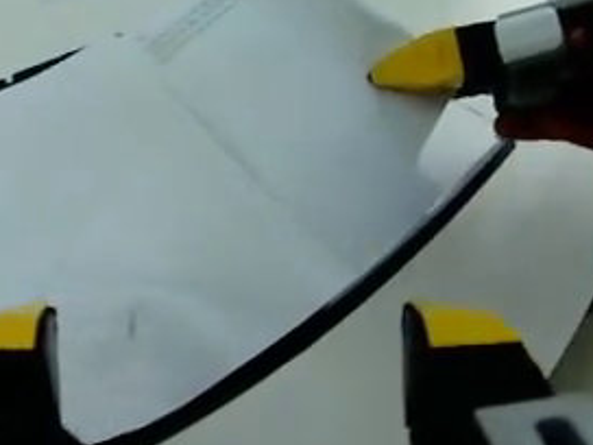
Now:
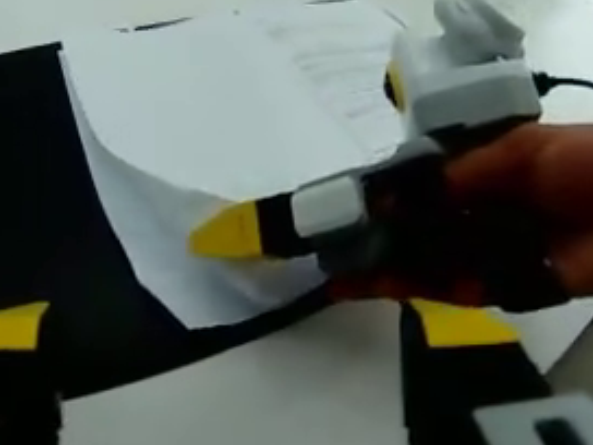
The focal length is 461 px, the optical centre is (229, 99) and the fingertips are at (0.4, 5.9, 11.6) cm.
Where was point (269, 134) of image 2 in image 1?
[145, 171]
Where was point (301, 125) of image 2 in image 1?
[184, 154]
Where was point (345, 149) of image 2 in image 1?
[238, 180]
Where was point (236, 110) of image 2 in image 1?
[115, 158]
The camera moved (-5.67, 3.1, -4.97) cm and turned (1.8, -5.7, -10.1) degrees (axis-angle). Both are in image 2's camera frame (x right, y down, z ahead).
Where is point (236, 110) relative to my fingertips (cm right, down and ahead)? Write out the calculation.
In image 1: (115, 158)
Lens distortion: small
Without the rotation = (115, 158) rotated by (-1.8, 5.7, 10.1) degrees = (152, 155)
Parallax in x = 152 - 236 = -84 px
Pixels from centre = 152 - 229 = -77 px
Depth = (focal length * move right - pixels from centre * move ahead) / parallax = (461 * (-5.67) - (-77) * (-4.97)) / (-84) = (-2613.87 - 382.69) / (-84) = -2996.56 / (-84) = 35.7 cm
Right of the camera = (x - centre x) * depth / focal length = (236 - 229) * 35.7 / 461 = 0.5 cm
Down from the camera = (y - centre y) * depth / focal length = (110 - 99) * 35.7 / 461 = 0.9 cm
Offset = (right, down, depth) - fingertips = (0.5, 0.9, 35.7) - (0.4, 5.9, 11.6) = (0.1, -5.0, 24.1) cm
Between the fingers? no
